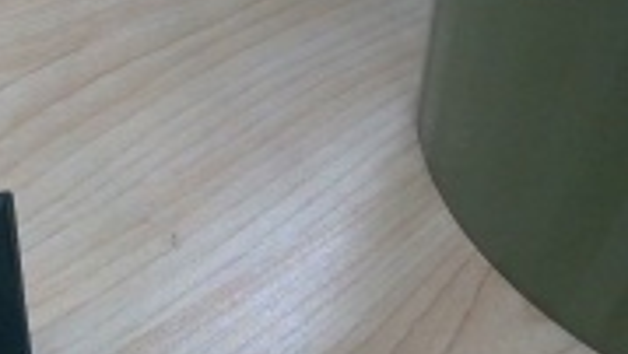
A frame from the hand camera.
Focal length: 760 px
Say the depth of the point at 415,222.
Roughly 17.1 centimeters from the viewpoint.

ok so the point at 387,61 and the point at 359,159, which one is further away from the camera in this shot
My answer is the point at 387,61.

nearer the camera? the point at 40,78 or the point at 549,198
It's the point at 549,198.

Of the point at 92,43 and the point at 594,120, which lies nearer to the camera?
That would be the point at 594,120.

